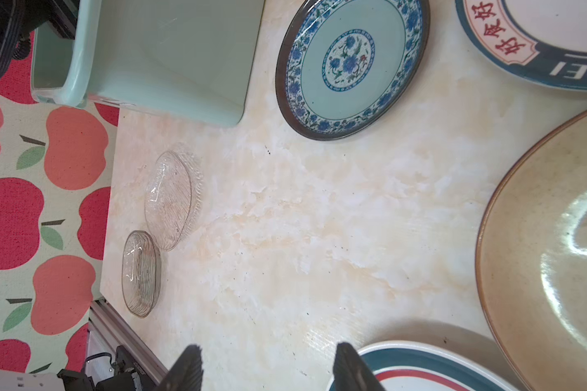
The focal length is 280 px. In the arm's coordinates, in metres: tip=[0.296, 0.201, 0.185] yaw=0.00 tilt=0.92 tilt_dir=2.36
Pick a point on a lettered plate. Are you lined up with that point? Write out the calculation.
Lettered plate: pixel (563, 24)
Where the gripper would land if it went straight down: (411, 288)
Gap right in the picture ≈ 0.099 m
Gap up in the picture ≈ 0.161 m
Picture right, in the arm's axes = (cos(yaw), sin(yaw)) = (cos(0.00), sin(0.00)) = (1.000, 0.000)
Picture up, in the arm's axes = (-sin(yaw), cos(yaw)) = (0.000, 1.000)
Move = gap right · picture right + gap up · picture up = 0.099 · (1.000, 0.000) + 0.161 · (0.000, 1.000) = (0.099, 0.161) m
Target = tip + move = (0.296, 0.201) + (0.099, 0.161) = (0.395, 0.362) m
Length of the move = √(0.099² + 0.161²) = 0.189 m
Lined up (within 0.02 m)? 0.189 ≥ 0.02, so no
